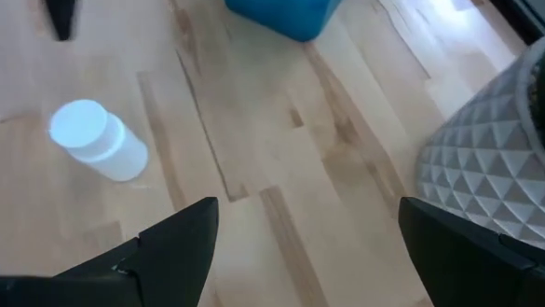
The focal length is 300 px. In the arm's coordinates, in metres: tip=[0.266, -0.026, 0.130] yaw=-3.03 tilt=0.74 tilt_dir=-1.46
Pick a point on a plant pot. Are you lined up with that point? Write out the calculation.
Plant pot: pixel (489, 176)
Going straight down, the gripper lands at: (301, 250)
Gap right in the picture ~ 0.108 m
Gap up in the picture ~ 0.034 m
Picture right, in the arm's axes = (cos(yaw), sin(yaw)) = (cos(-3.03), sin(-3.03)) = (-0.994, -0.111)
Picture up, in the arm's axes = (-sin(yaw), cos(yaw)) = (0.111, -0.994)
Move = gap right * picture right + gap up * picture up = 0.108 * (-0.994, -0.111) + 0.034 * (0.111, -0.994) = (-0.104, -0.046) m
Goal = tip + move = (0.266, -0.026) + (-0.104, -0.046) = (0.162, -0.072) m
Length of the move = sqrt((-0.104)**2 + (-0.046)**2) = 0.114 m
Lined up (within 0.02 m)? 0.114 >= 0.02, so no
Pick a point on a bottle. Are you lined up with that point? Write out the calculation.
Bottle: pixel (89, 132)
Going straight down, the gripper lands at: (301, 250)
Gap right in the picture ~ -0.139 m
Gap up in the picture ~ 0.067 m
Picture right, in the arm's axes = (cos(yaw), sin(yaw)) = (cos(-3.03), sin(-3.03)) = (-0.994, -0.111)
Picture up, in the arm's axes = (-sin(yaw), cos(yaw)) = (0.111, -0.994)
Move = gap right * picture right + gap up * picture up = -0.139 * (-0.994, -0.111) + 0.067 * (0.111, -0.994) = (0.146, -0.051) m
Goal = tip + move = (0.266, -0.026) + (0.146, -0.051) = (0.412, -0.077) m
Length of the move = sqrt(0.146**2 + (-0.051)**2) = 0.155 m
Lined up (within 0.02 m)? 0.155 >= 0.02, so no
